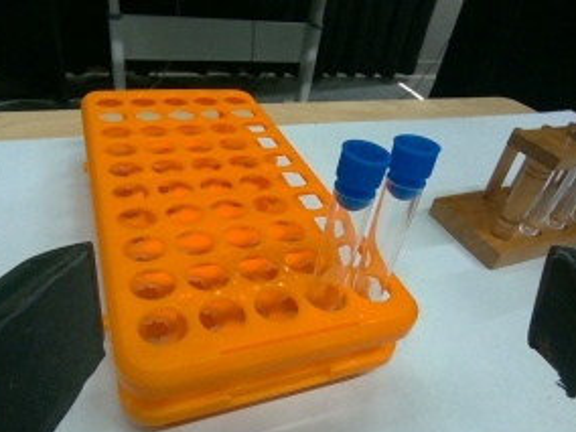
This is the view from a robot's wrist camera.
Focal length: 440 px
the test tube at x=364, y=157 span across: 1.4 centimeters
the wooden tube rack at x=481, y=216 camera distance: 31.8 centimeters
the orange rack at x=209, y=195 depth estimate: 23.1 centimeters
